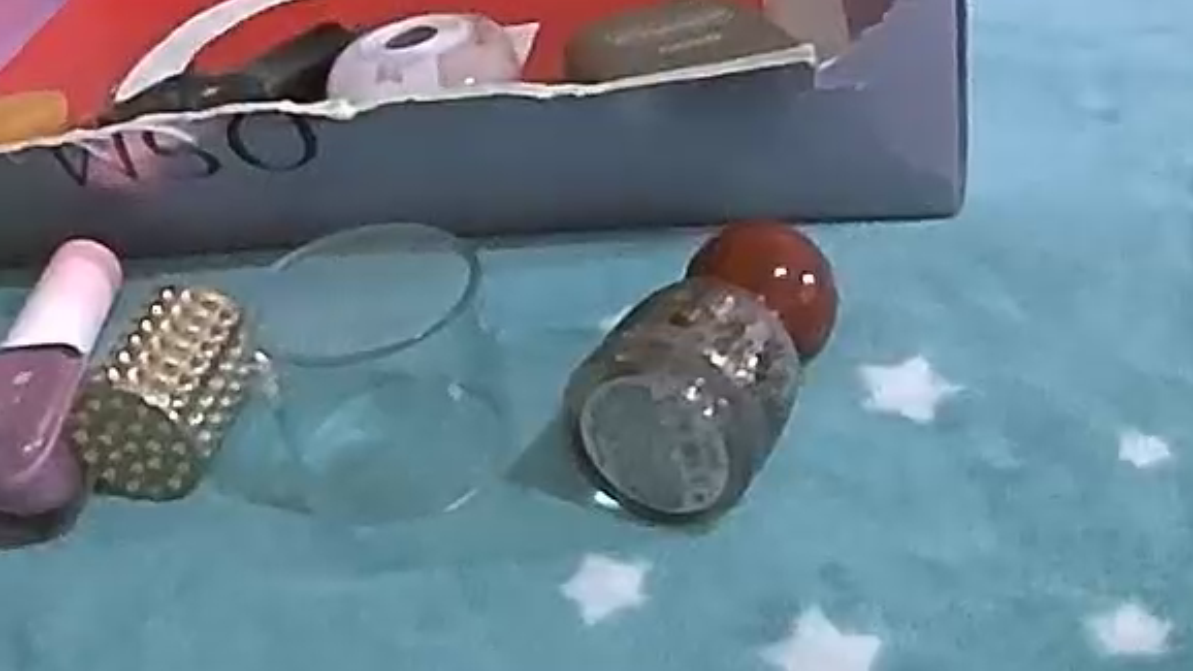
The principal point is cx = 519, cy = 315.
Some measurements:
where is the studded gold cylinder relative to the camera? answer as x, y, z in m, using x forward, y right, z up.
(0.204, -0.060, -0.005)
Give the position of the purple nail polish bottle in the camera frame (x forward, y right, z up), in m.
(0.209, -0.092, -0.008)
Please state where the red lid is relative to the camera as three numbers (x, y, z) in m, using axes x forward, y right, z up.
(0.199, 0.039, 0.013)
